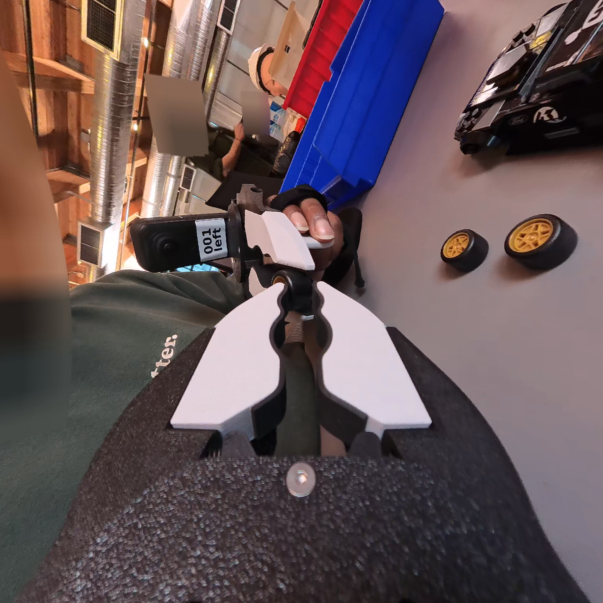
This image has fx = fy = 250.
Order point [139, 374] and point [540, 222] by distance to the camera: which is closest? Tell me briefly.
In the depth comparison of point [139, 374] and point [540, 222], the closer one is point [540, 222].
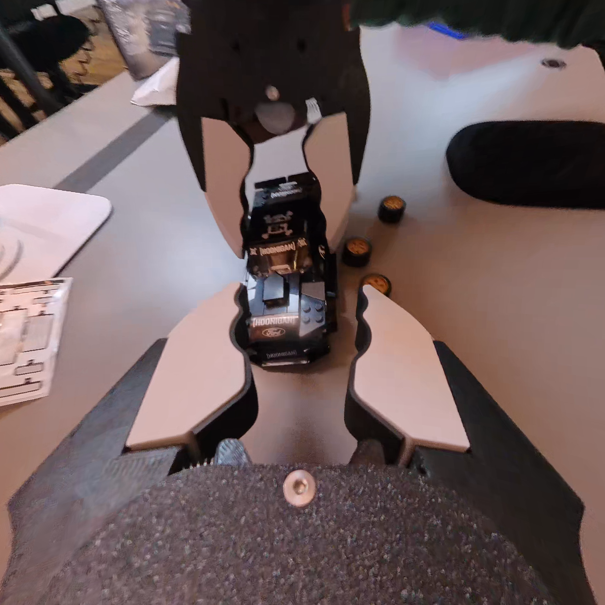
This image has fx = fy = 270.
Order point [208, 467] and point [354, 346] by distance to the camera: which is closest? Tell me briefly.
In the depth comparison of point [208, 467] and point [354, 346], the closer one is point [208, 467].
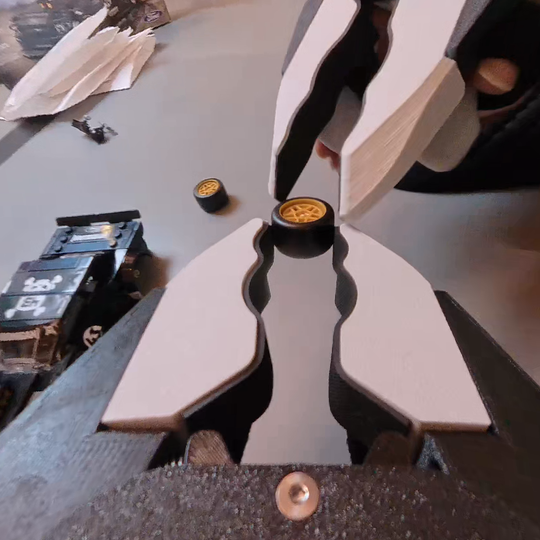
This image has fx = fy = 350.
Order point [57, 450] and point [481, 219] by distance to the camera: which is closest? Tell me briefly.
In the depth comparison of point [57, 450] and point [481, 219], the closer one is point [57, 450].
